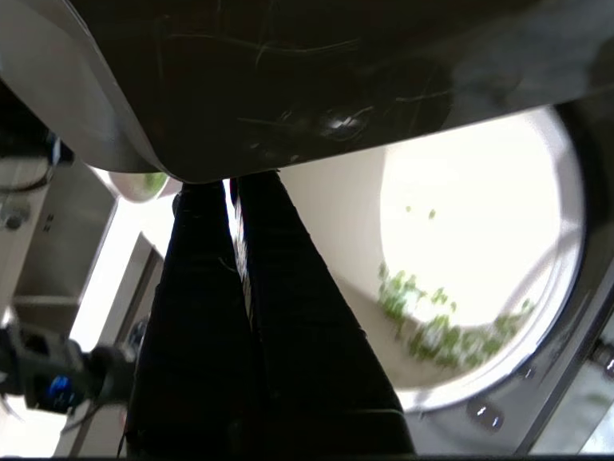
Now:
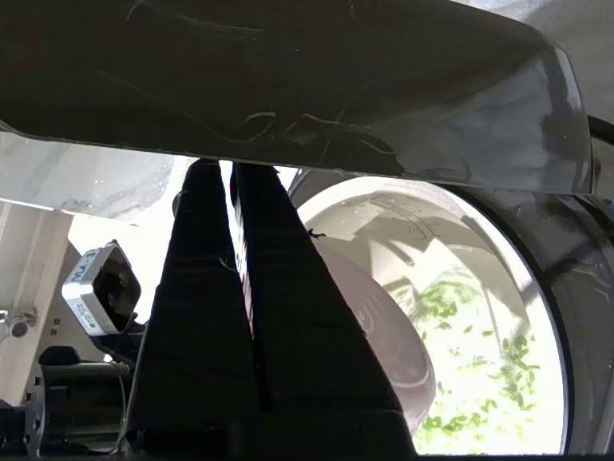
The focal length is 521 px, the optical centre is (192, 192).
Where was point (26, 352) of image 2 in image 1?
[19, 247]
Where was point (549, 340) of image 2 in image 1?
[573, 191]
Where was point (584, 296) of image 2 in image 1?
[613, 151]
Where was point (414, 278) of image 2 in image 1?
[426, 161]
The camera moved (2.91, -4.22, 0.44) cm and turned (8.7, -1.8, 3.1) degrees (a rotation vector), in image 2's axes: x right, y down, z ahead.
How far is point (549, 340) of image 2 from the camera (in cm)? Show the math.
In image 1: (573, 191)
Lens distortion: small
Corrected for the turn = (573, 191) rotated by (-8.7, 1.8, -3.1) degrees = (604, 250)
Disparity in y = 250 - 340 = -90 px
Pixels from centre = 250 - 192 = 58 px
Depth = (focal length × move down - pixels from centre × move ahead) / disparity = (521 × (-4.22) - 58 × 0.44) / (-90) = (-2198.62 - 25.52) / (-90) = -2224.14 / (-90) = 24.7 cm
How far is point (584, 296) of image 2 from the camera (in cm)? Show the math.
In image 1: (613, 151)
Lens distortion: small
Corrected for the turn = (613, 151) rotated by (-8.7, 1.8, -3.1) degrees = (638, 206)
Disparity in y = 206 - 296 = -90 px
Pixels from centre = 206 - 192 = 14 px
Depth = (focal length × move down - pixels from centre × move ahead) / disparity = (521 × (-4.22) - 14 × 0.44) / (-90) = (-2198.62 - 6.16) / (-90) = -2204.78 / (-90) = 24.5 cm
